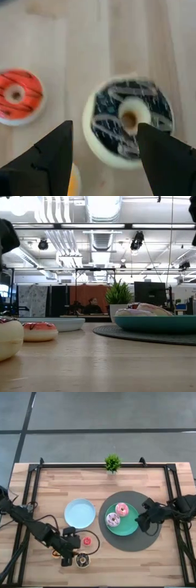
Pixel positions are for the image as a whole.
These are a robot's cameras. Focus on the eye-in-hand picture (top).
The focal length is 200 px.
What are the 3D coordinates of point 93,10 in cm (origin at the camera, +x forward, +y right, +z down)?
(21.6, -0.5, -9.5)

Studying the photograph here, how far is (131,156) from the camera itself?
0.16m

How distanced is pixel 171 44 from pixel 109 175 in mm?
157

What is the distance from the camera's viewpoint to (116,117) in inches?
6.60

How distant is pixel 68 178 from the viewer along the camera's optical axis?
0.10 metres

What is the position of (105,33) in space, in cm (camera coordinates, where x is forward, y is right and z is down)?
(21.4, 0.8, -6.9)

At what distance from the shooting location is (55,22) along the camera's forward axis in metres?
0.20

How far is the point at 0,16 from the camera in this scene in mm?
192

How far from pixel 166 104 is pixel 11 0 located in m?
0.18

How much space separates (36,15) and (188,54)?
17.3cm

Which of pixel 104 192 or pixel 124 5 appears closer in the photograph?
pixel 104 192

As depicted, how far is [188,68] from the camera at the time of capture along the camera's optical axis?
8.98 inches

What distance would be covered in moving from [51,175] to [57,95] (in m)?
0.13

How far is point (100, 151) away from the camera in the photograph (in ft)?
0.54

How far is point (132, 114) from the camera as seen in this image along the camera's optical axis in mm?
175

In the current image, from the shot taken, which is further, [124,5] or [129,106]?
[124,5]
